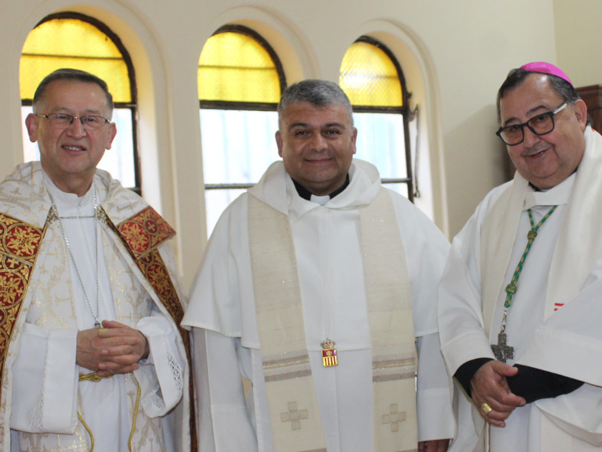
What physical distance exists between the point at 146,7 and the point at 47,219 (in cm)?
346

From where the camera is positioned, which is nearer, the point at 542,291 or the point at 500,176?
the point at 542,291

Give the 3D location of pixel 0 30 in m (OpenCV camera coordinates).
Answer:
(-2.12, -1.37, 5.00)

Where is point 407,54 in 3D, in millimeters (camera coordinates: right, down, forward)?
(1090, -1744, 7138)

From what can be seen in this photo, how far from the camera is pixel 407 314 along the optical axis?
2.61 m

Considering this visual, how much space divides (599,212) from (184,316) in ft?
4.81

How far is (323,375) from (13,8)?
3.91 metres

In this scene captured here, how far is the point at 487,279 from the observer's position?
2.42 m

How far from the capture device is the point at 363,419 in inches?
99.7

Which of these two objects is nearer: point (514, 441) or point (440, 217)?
point (514, 441)

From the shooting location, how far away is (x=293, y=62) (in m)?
6.50

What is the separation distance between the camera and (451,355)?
2.31m

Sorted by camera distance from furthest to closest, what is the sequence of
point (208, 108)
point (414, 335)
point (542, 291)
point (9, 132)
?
1. point (208, 108)
2. point (9, 132)
3. point (414, 335)
4. point (542, 291)

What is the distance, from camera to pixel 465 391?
2.30 m

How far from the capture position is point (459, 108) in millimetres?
7309

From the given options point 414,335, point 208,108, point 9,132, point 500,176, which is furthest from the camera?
point 500,176

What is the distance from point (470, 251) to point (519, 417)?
2.05ft

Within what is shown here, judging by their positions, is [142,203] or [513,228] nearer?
[513,228]

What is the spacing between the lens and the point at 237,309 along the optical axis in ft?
8.68

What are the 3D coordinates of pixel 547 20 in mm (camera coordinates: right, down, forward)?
(2891, -2404, 8179)

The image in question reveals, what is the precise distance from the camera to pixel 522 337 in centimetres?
225

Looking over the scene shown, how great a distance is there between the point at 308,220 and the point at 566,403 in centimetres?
113

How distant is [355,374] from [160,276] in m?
0.83
